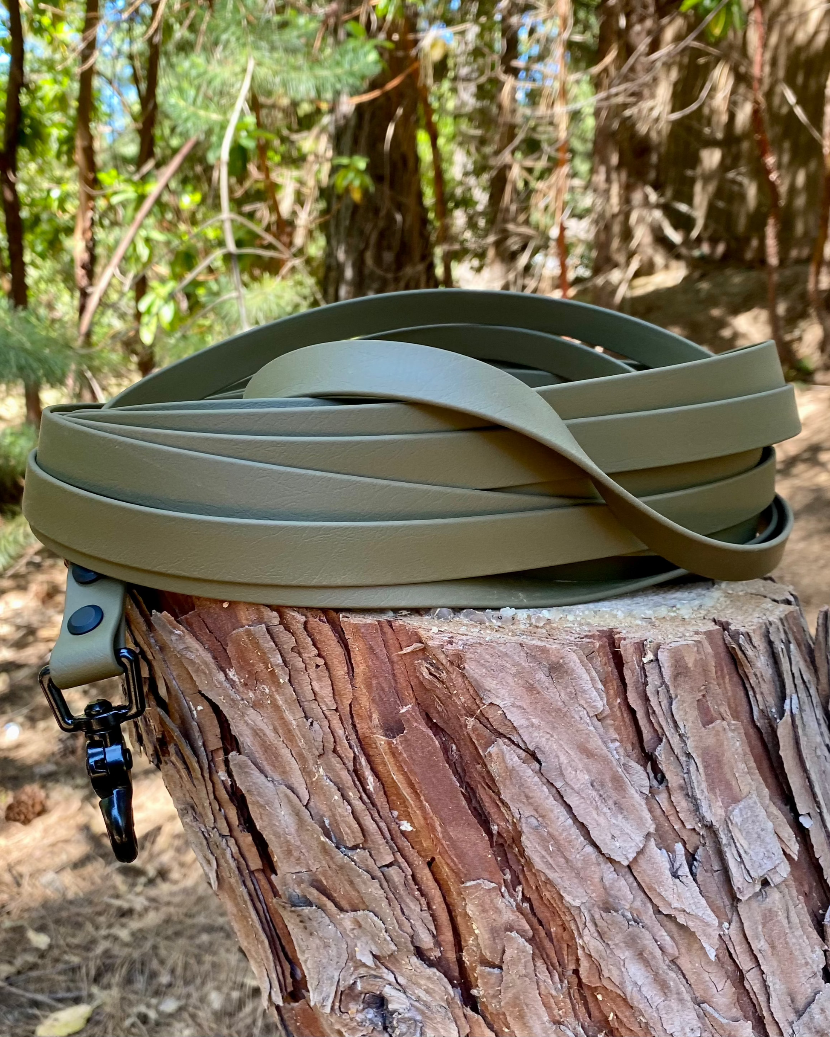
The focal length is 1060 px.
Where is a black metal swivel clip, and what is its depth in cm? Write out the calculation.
Position in the image: (108, 750)
Endpoints: (116, 652), (125, 862)
Size in pixels = √((125 - 116)² + (862 - 652)²) = 210 px
Physical size ≈ 6.9 cm
Distance from the camera = focal length · physical size / size in pixels = 1060 · 6.9 / 210 = 34.8 cm
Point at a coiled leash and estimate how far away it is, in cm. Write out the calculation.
Position in the image: (423, 461)
Endpoints: (29, 486), (797, 430)
Size in pixels = √((797 - 29)² + (486 - 430)²) = 770 px
Physical size ≈ 26.6 cm
Distance from the camera = focal length · physical size / size in pixels = 1060 · 26.6 / 770 = 36.6 cm
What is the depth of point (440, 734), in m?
0.361
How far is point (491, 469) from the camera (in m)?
0.365
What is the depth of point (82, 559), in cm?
36.4
